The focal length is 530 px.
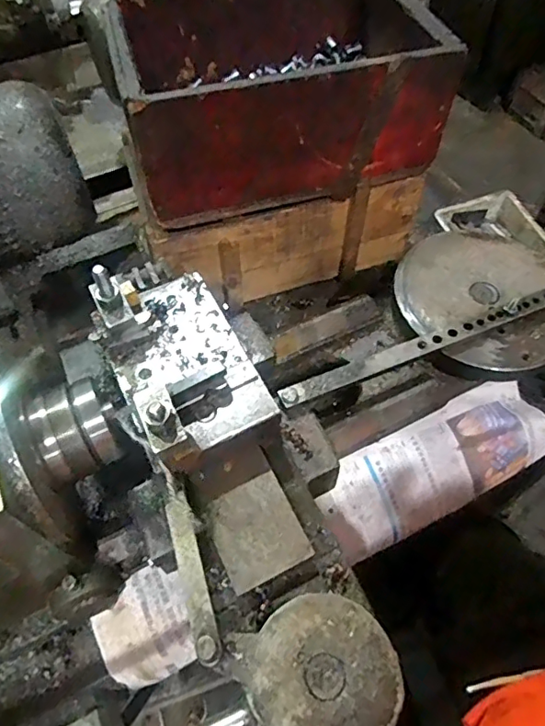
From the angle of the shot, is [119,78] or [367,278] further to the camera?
[367,278]

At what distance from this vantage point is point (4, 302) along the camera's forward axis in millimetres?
561

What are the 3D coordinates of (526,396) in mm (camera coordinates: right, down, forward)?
(312, 40, 659)

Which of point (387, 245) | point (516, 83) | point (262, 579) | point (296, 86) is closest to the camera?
point (262, 579)

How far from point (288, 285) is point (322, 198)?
15.3cm

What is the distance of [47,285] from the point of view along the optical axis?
0.809 m

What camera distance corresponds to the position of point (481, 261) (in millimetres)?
601

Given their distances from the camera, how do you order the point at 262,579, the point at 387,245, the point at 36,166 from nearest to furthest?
the point at 262,579, the point at 36,166, the point at 387,245

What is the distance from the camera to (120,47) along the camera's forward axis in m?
0.519

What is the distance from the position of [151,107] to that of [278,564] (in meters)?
0.412

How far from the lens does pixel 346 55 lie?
27.05 inches

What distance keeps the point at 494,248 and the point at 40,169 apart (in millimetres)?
516

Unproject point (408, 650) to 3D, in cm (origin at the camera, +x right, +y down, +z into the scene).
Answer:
(14.1, 29.8, 57.2)

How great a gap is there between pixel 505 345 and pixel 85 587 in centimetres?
44.9

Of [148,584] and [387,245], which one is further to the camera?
[387,245]

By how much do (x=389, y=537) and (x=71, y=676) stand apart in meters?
0.351

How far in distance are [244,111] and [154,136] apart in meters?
0.091

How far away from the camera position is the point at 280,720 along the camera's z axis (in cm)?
36.0

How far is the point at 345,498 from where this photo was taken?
575 mm

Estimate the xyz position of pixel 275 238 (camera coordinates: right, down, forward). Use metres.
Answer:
(0.003, -0.158, 0.657)

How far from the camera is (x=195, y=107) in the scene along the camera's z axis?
48.2 cm

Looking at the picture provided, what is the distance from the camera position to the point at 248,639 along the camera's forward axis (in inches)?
15.14

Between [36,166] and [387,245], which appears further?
[387,245]
